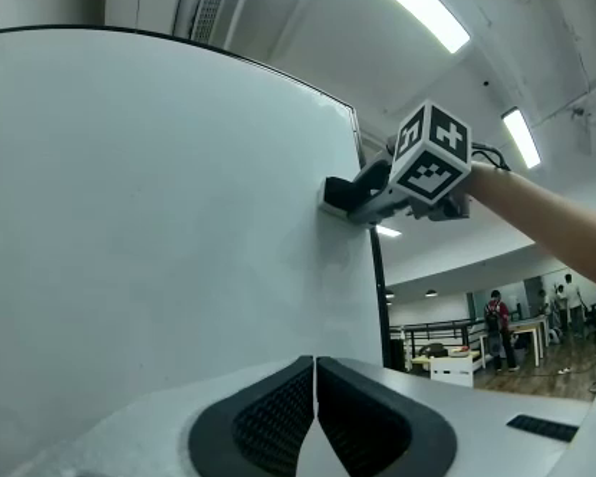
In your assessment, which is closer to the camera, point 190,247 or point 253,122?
point 190,247

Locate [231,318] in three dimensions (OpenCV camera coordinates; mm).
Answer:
(-79, 93, 241)

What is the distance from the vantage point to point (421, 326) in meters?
4.14

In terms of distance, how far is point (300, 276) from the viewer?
11.84 inches

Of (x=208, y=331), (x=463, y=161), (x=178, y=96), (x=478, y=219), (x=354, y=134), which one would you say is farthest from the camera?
(x=478, y=219)

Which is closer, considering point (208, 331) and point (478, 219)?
point (208, 331)

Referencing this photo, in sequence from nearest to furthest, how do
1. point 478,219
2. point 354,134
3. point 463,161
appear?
point 463,161
point 354,134
point 478,219

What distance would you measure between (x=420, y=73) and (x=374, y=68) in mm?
506

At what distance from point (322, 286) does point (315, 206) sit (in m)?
0.14

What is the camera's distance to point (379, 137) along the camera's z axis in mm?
2676

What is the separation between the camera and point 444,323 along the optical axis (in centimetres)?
383.5

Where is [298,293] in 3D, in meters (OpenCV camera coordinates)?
(0.000, 0.076, 0.289)

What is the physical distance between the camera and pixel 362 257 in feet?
1.20

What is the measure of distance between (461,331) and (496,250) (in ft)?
5.79

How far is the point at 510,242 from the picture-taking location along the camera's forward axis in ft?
10.07

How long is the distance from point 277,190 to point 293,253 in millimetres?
104

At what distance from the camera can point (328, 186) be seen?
35.1 cm

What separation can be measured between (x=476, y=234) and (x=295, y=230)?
4886 mm

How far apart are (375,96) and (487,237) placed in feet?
11.55

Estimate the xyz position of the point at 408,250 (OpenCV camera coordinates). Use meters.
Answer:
(2.482, 0.256, 4.505)

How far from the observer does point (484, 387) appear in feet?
7.37

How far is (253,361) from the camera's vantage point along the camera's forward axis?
0.23 meters

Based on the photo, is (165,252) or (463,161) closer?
(463,161)
